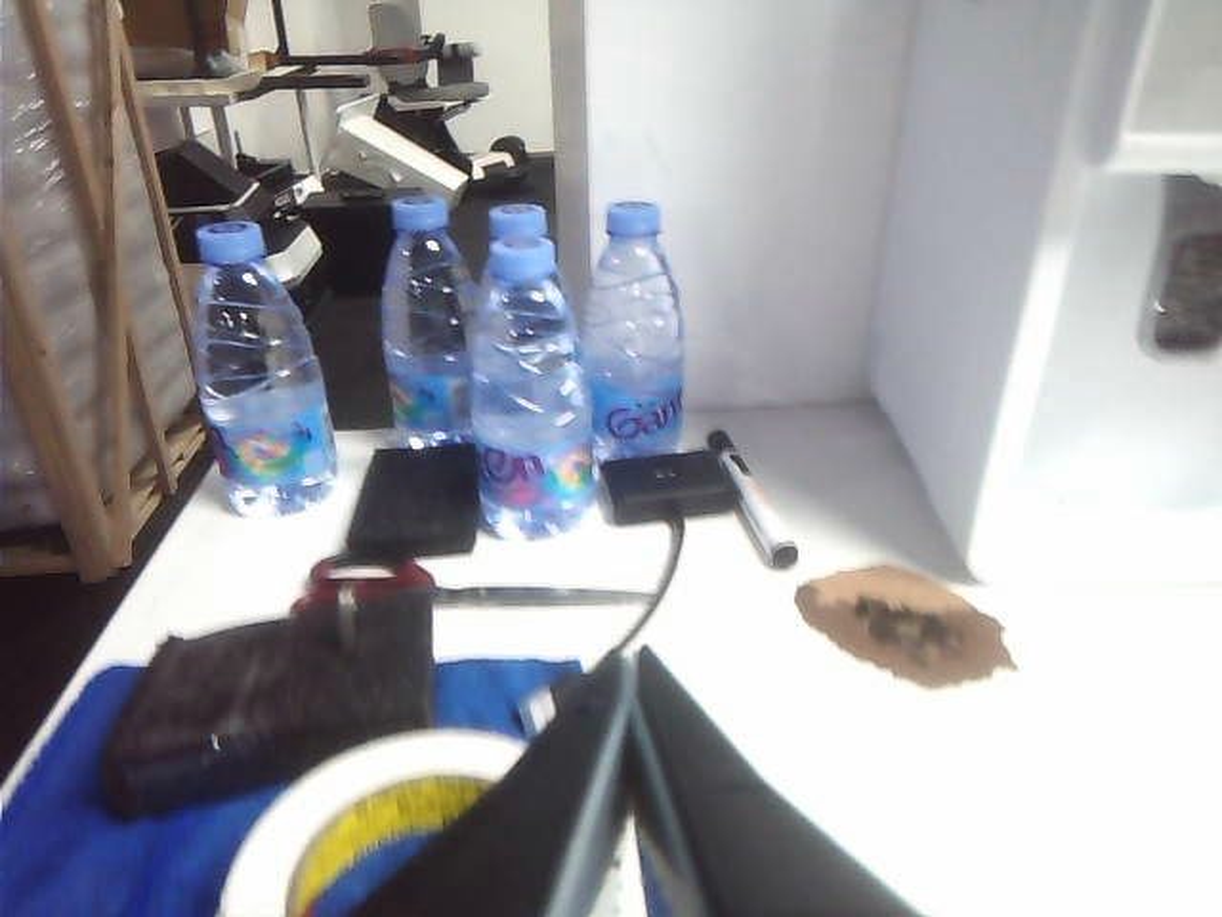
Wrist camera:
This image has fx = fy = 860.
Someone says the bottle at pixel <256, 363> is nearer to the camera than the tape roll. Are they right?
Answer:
no
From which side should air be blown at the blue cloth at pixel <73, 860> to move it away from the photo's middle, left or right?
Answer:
right
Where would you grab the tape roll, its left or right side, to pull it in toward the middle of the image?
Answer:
right
